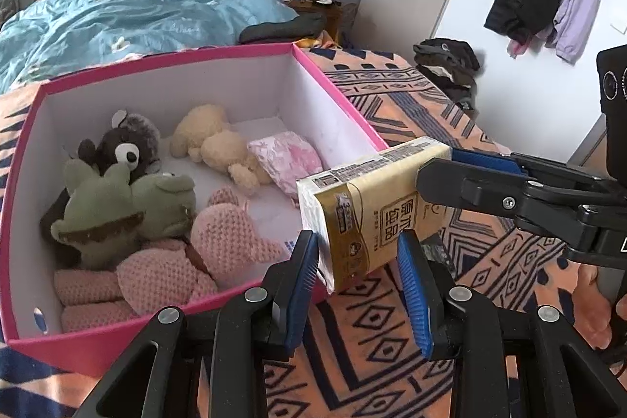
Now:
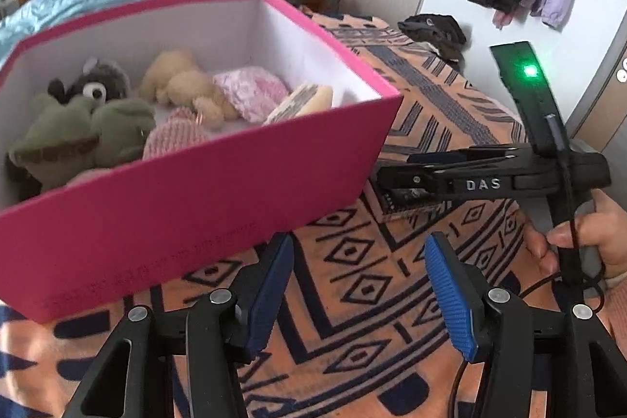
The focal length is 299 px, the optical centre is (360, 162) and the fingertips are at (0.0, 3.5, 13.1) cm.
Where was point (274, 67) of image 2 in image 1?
[305, 129]
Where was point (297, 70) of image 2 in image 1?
[330, 143]
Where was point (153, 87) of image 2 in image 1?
[185, 144]
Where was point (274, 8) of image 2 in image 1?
[306, 70]
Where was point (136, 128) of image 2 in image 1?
[179, 207]
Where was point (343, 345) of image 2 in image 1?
[367, 396]
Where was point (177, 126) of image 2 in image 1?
[226, 217]
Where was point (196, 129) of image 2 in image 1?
[244, 218]
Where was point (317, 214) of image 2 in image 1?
[348, 283]
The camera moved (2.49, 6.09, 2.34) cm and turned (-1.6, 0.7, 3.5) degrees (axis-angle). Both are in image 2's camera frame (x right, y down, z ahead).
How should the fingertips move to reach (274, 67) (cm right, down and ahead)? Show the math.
In image 1: (305, 129)
Lens distortion: too large to triangulate
Depth by eye ≈ 30.2 cm
Right of the camera ≈ -9.2 cm
Down from the camera ≈ -10.3 cm
Offset = (right, down, depth) - fingertips = (-9.2, -10.3, 30.2) - (0.0, 3.5, 13.1) = (-9.2, -13.8, 17.1) cm
If I closed now, would that point be between the fingertips? no
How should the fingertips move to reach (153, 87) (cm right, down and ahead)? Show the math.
In image 1: (185, 144)
Lens distortion: too large to triangulate
Depth by eye ≈ 24.1 cm
Right of the camera ≈ -20.8 cm
Down from the camera ≈ -7.5 cm
Offset = (right, down, depth) - fingertips = (-20.8, -7.5, 24.1) - (0.0, 3.5, 13.1) = (-20.8, -11.0, 11.0) cm
If I closed now, would that point be between the fingertips? no
